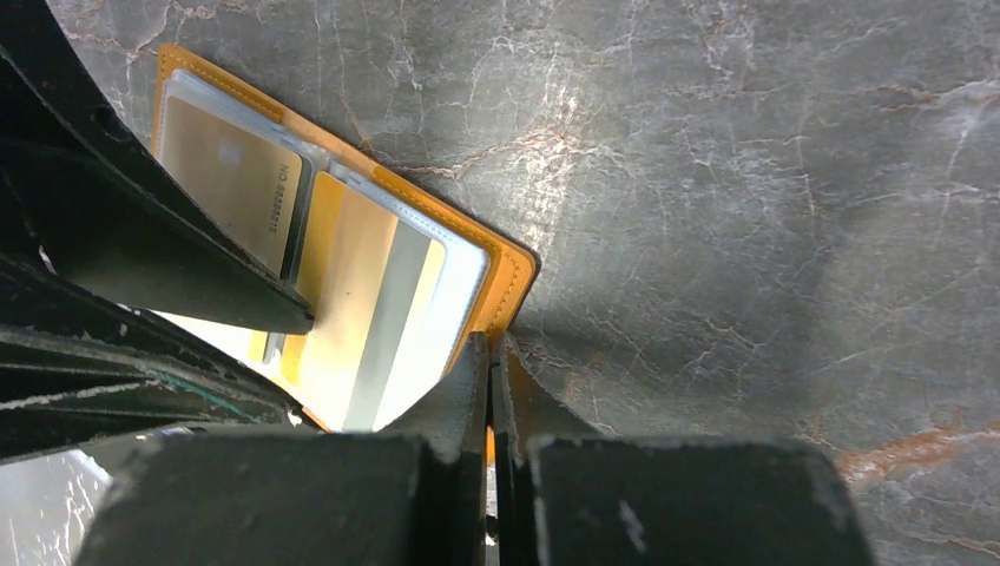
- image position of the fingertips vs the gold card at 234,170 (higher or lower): lower
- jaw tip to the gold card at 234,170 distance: 11 cm
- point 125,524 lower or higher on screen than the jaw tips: lower
